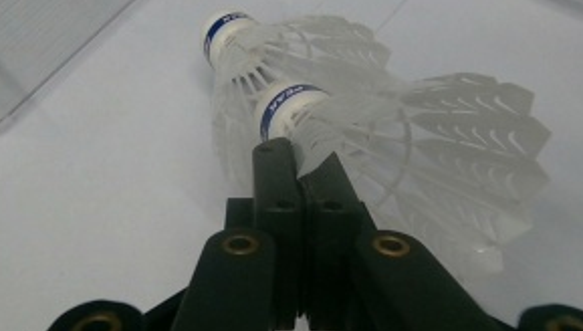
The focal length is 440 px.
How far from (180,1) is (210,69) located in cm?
5.1

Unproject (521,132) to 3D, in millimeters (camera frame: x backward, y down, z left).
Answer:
(-127, -9, -64)

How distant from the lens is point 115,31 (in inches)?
8.63

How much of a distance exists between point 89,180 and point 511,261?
0.160 m

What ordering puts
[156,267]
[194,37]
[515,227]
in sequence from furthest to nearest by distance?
[194,37]
[156,267]
[515,227]

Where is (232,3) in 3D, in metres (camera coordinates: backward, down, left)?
(-0.211, -0.079, 0.029)

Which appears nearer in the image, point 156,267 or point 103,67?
point 156,267

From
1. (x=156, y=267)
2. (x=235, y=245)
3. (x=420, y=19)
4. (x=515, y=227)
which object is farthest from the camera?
(x=420, y=19)

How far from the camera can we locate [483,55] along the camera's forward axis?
0.173 m

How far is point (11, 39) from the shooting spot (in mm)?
232

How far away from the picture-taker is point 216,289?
0.063 m

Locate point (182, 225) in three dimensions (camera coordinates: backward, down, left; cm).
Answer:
(-16.5, 2.3, 4.2)

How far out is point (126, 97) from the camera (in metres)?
0.198

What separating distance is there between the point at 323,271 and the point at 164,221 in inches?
4.01

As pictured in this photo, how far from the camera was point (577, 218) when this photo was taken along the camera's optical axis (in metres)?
0.141

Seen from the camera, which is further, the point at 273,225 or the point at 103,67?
the point at 103,67

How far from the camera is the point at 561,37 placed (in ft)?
0.559

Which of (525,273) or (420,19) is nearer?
(525,273)

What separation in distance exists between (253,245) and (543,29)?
0.511 ft

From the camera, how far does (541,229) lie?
140 mm

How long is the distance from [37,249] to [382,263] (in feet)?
0.517

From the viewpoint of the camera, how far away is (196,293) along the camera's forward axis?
0.062 meters

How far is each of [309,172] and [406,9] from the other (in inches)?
4.83
